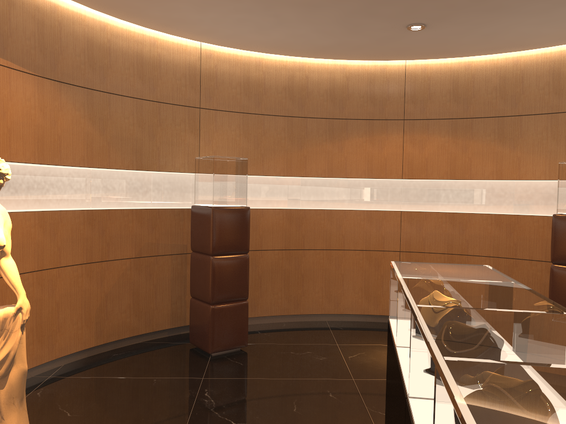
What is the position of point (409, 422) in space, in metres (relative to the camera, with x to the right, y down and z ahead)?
(0.46, 0.77, 1.79)

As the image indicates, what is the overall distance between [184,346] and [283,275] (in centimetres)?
157

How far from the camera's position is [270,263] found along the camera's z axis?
6101 mm

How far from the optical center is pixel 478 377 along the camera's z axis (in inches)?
45.8

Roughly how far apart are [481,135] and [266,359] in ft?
11.9

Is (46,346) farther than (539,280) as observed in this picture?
No

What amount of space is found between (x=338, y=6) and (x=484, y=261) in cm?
346

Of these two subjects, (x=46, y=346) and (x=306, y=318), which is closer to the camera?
(x=46, y=346)

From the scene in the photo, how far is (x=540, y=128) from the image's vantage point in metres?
5.54

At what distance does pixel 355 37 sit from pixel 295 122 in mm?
1321

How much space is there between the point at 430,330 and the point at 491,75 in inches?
201

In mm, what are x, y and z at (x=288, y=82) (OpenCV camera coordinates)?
(72, -1605, 6068)

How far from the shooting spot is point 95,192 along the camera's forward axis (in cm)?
476

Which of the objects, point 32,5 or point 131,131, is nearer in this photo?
point 32,5

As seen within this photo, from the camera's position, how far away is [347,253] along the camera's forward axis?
6.27 m

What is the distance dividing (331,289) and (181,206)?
86.7 inches

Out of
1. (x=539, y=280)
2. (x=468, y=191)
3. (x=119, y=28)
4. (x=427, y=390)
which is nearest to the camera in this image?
(x=427, y=390)

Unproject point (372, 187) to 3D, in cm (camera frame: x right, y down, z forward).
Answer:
(114, -31, 624)

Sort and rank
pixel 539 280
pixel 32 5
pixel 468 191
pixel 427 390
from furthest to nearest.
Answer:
pixel 468 191 → pixel 539 280 → pixel 32 5 → pixel 427 390

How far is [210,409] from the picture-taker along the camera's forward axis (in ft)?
12.2

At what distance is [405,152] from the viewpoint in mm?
6165

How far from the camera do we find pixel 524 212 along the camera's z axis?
566 cm

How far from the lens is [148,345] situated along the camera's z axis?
5.20 m
